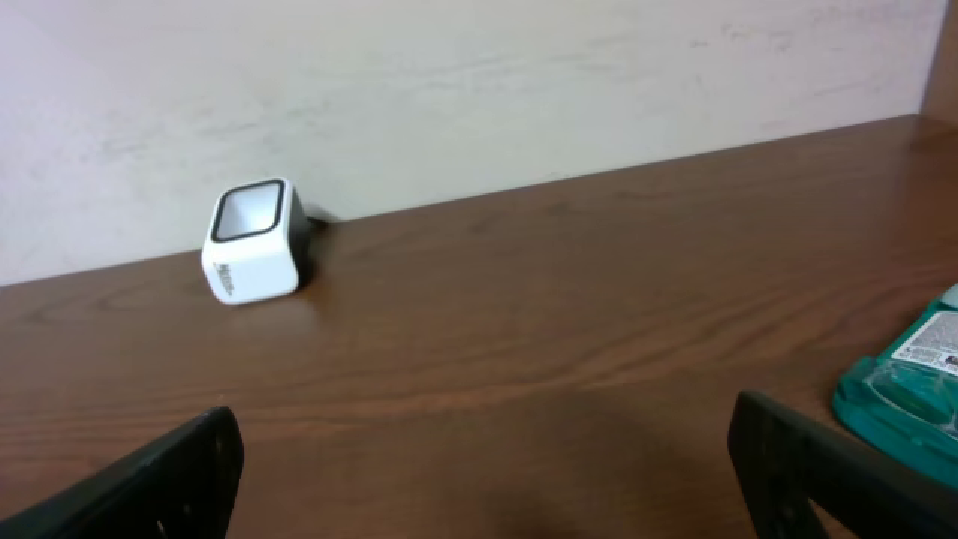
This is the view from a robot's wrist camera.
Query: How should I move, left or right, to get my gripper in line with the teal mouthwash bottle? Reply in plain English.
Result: Right!
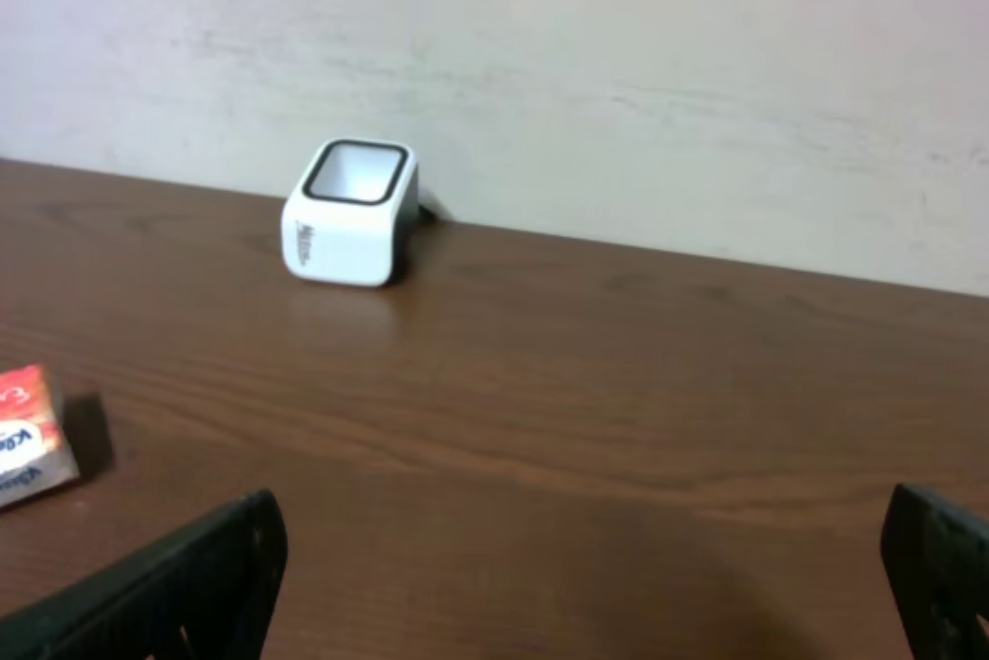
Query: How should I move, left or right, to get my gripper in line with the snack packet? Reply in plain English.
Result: Left!
